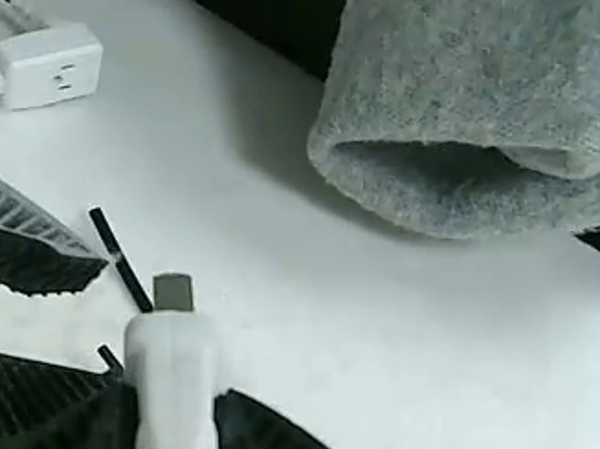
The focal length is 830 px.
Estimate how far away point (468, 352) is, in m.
0.39
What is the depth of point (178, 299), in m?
0.15
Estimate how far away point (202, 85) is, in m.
0.47
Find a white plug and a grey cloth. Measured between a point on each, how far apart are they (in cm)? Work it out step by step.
White plug: pixel (50, 65), depth ~ 39.0 cm
Grey cloth: pixel (564, 46), depth ~ 30.9 cm
Offset in the image plane ~ 20.4 cm
Depth offset = 39.0 - 30.9 = 8.1 cm
Total distance = sqrt(offset in the image plane**2 + depth offset**2) = sqrt(20.4**2 + 8.1**2) = 21.9 cm
